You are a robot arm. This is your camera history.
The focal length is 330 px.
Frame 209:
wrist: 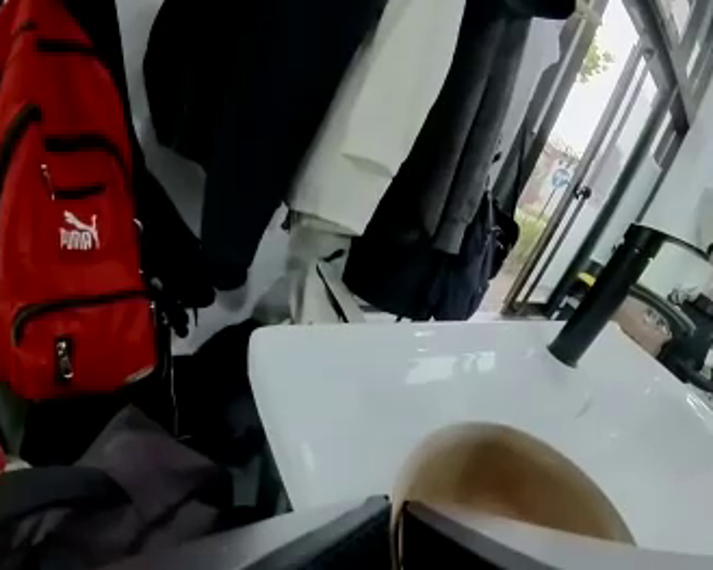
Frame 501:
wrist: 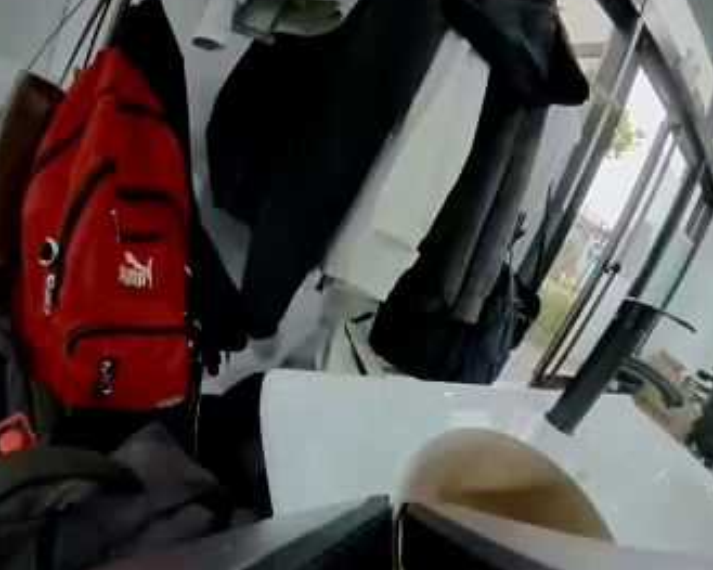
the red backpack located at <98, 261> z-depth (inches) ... 15.1
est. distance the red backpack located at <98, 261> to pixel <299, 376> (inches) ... 13.5
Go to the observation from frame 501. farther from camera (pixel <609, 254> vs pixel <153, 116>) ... pixel <609, 254>
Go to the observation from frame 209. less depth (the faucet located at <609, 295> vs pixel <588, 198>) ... faucet located at <609, 295>
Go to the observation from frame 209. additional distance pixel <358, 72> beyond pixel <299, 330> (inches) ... 7.8
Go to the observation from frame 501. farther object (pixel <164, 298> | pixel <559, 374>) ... pixel <559, 374>
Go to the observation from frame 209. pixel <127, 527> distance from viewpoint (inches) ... 5.1
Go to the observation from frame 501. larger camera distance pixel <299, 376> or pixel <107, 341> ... pixel <107, 341>
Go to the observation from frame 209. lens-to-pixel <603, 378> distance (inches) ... 13.6
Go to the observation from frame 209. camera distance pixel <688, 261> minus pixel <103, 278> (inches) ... 112.8
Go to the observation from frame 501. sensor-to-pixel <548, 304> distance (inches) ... 85.4
